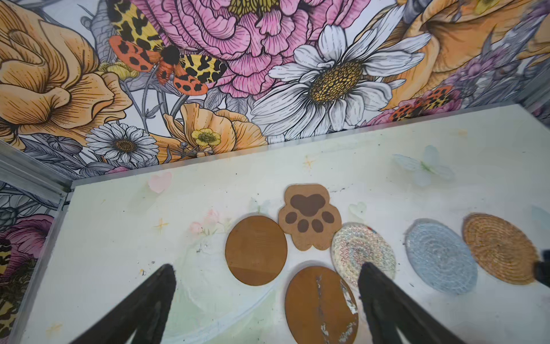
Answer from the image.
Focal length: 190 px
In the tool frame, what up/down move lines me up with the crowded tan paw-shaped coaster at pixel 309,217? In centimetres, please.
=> Move the gripper 16.2 centimeters down.
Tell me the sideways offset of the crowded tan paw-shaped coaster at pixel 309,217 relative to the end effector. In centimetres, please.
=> Around 8.3 centimeters right.
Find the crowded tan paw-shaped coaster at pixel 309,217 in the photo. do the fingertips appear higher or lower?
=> The fingertips are lower in the photo.
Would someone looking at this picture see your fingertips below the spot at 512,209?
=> Yes.
